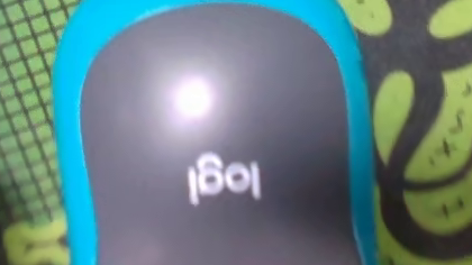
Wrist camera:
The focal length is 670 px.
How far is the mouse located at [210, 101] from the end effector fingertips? 0.026 metres
